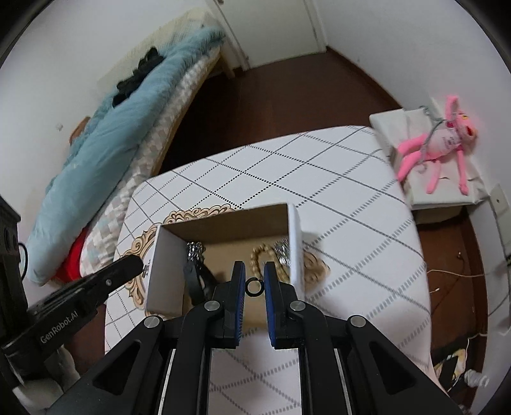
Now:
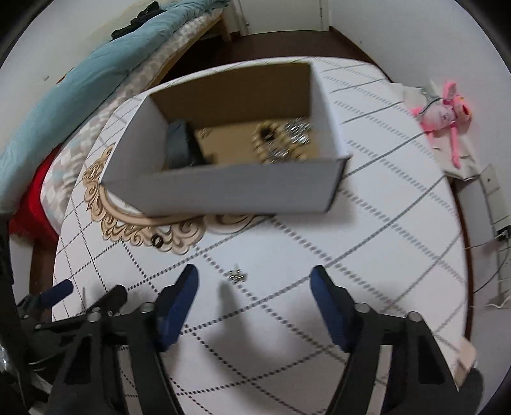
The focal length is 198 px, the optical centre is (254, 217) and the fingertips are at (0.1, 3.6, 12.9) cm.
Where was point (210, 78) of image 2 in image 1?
[211, 217]
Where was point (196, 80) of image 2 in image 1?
[200, 219]
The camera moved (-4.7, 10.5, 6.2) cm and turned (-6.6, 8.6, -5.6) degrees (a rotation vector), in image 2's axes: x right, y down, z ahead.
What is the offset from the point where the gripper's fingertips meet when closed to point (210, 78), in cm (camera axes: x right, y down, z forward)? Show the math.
Match in image 1: (211, 217)
Lens distortion: too large to triangulate
Depth: about 15.4 cm
Right of the camera: about -4.3 cm
Down from the camera: about -13.6 cm
Offset = (right, down, depth) - fingertips = (-4.3, -13.6, 15.4) - (0.1, 3.6, 12.9) = (-4.4, -17.2, 2.5) cm
Between the fingers? no
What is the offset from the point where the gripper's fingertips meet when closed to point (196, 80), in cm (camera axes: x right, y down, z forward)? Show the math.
Match in image 1: (200, 219)
Lens distortion: too large to triangulate
Depth: about 15.5 cm
Right of the camera: about -5.7 cm
Down from the camera: about -13.6 cm
Offset = (right, down, depth) - fingertips = (-5.7, -13.6, 15.5) - (0.1, 3.6, 12.9) = (-5.8, -17.2, 2.6) cm
Between the fingers? no
